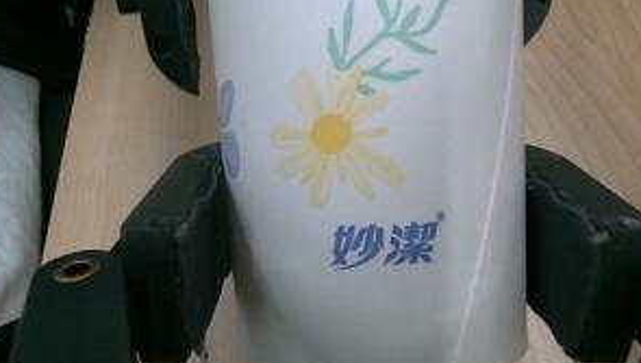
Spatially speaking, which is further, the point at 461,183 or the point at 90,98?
the point at 90,98

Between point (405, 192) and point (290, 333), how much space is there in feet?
0.102

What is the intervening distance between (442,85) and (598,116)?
158 millimetres

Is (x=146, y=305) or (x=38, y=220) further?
(x=38, y=220)

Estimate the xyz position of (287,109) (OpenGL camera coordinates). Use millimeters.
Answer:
(-5, 11, -73)

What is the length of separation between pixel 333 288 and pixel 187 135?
0.536ft

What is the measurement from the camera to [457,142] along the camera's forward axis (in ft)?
0.235

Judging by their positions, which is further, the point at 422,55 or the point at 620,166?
the point at 620,166

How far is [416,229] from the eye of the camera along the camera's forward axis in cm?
7.3

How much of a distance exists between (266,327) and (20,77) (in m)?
0.285

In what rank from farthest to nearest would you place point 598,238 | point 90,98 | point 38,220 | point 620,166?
point 90,98 → point 38,220 → point 620,166 → point 598,238

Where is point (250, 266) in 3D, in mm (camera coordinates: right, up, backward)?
(-12, -15, -84)

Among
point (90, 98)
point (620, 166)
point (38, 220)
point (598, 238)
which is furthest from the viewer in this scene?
point (90, 98)

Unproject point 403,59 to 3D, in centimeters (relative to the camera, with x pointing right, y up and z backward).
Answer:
(1.2, 1.8, -6.8)

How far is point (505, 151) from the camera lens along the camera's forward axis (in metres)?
0.075

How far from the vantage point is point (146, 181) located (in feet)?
0.697

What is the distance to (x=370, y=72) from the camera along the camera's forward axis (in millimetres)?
69

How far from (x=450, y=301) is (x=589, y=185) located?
0.101ft

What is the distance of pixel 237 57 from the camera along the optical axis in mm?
76

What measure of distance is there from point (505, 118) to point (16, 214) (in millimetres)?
219

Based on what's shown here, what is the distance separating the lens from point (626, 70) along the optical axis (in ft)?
0.658

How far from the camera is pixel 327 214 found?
0.243 ft

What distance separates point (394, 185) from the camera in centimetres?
7.2
